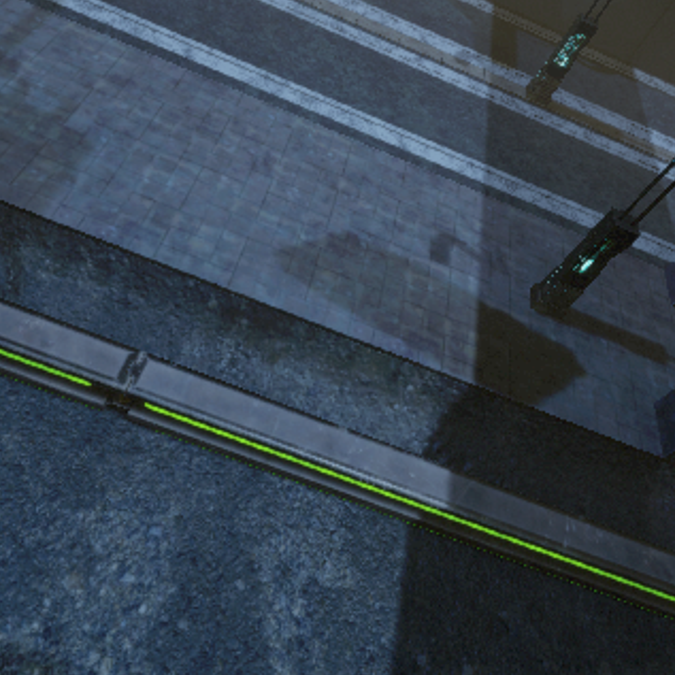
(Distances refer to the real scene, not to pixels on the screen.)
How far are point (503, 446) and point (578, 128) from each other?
1002cm

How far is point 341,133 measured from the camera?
14.0m

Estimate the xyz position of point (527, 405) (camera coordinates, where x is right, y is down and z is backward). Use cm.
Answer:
(315, 102, -1172)

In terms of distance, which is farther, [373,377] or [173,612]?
[373,377]

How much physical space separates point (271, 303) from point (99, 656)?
5124mm

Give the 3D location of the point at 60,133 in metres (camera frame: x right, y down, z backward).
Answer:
(-4.80, -3.58, -11.32)

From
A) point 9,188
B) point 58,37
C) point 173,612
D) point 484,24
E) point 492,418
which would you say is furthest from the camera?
point 484,24

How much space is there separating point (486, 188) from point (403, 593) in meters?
8.41

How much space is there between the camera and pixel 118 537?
9.47 meters

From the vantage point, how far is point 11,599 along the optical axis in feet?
28.5

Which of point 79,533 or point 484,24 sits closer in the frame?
point 79,533

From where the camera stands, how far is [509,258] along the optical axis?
13.7 meters

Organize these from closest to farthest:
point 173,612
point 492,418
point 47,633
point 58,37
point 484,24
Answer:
point 47,633 < point 173,612 < point 492,418 < point 58,37 < point 484,24

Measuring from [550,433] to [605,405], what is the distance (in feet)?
4.08

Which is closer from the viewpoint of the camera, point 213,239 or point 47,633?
point 47,633

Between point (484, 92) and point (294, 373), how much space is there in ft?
33.1

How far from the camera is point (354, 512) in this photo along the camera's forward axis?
10.8 metres

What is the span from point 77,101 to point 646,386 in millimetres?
11714

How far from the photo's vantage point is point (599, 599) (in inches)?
455

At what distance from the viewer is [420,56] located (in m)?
17.0

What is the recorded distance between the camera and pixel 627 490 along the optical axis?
12.3 metres

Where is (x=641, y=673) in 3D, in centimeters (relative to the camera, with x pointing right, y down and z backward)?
(451, 484, -1114)

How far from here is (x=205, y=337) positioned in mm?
11059
